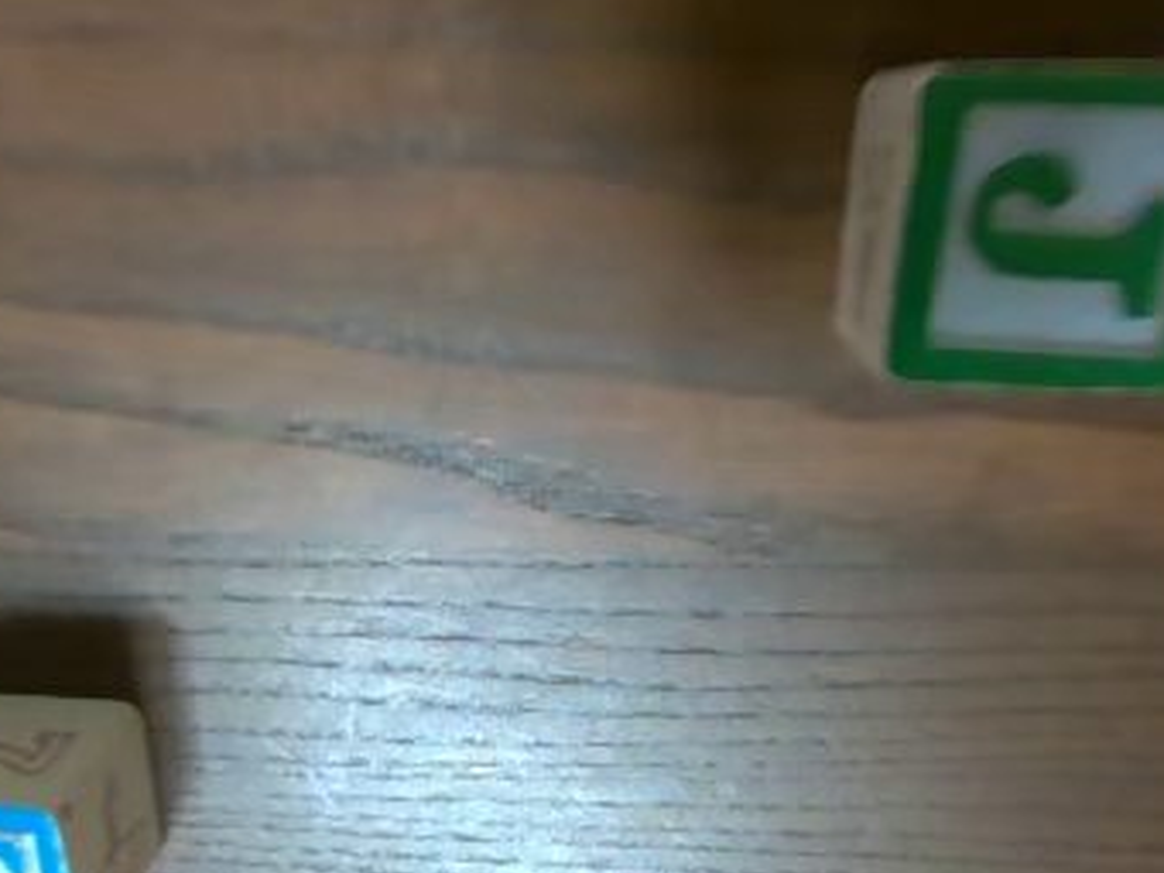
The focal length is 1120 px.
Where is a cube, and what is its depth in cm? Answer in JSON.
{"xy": [1049, 172], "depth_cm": 10.5}
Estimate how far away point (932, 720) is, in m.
0.162
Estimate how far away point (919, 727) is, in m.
0.162
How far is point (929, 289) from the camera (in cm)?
11.0
